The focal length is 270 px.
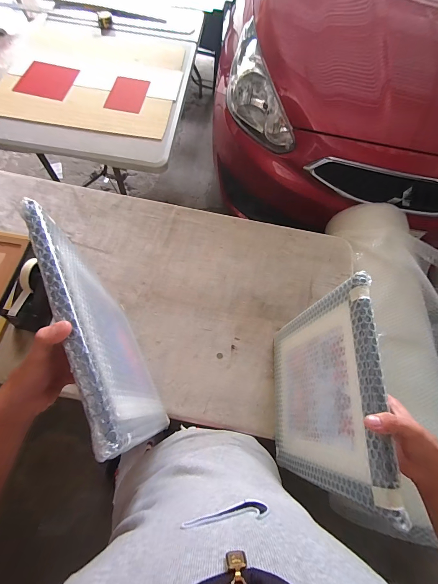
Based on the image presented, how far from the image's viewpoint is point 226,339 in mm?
723

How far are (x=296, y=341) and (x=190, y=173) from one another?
170.0 centimetres

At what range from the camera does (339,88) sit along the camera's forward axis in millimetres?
1013

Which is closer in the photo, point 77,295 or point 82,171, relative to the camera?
point 77,295

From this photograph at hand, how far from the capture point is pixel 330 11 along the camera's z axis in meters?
1.02

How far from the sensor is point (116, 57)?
1191 millimetres

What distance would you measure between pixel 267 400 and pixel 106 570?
0.52 metres

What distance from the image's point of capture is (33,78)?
1.09 metres

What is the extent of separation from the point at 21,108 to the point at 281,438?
139.9cm

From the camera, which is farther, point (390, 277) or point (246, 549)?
point (390, 277)

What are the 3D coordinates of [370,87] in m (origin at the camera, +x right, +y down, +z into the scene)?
(0.541, -0.729, 0.974)

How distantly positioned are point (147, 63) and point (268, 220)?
904 millimetres

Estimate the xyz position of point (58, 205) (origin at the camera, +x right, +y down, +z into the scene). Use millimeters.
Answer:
(-515, -277, 876)

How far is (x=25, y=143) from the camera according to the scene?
0.96 meters

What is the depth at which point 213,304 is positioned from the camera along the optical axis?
0.76m

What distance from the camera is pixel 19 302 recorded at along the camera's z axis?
2.108 ft

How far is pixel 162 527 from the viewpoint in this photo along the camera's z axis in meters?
0.24

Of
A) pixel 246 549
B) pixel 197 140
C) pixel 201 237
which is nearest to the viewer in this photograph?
pixel 246 549

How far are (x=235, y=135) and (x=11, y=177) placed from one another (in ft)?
3.06

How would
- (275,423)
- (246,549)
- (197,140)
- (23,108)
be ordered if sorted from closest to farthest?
(246,549) → (275,423) → (23,108) → (197,140)

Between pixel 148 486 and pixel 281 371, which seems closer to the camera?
pixel 148 486

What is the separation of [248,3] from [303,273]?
1.17 meters

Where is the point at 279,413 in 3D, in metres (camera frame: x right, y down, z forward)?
(0.140, 0.283, 0.636)
